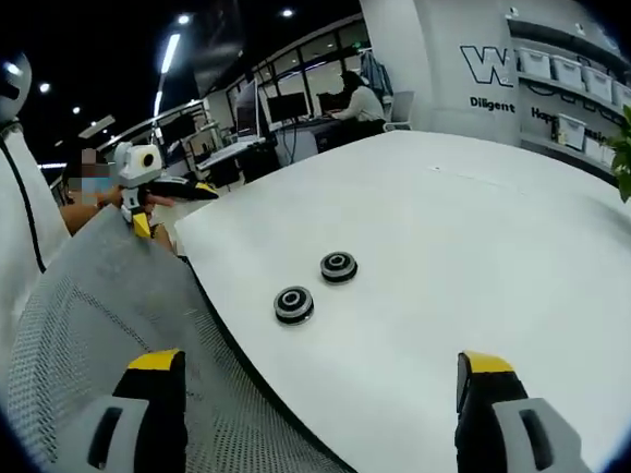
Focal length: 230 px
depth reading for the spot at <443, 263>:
259 mm.
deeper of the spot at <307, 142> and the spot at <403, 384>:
The spot at <307, 142>.
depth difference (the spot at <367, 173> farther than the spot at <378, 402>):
434 mm.
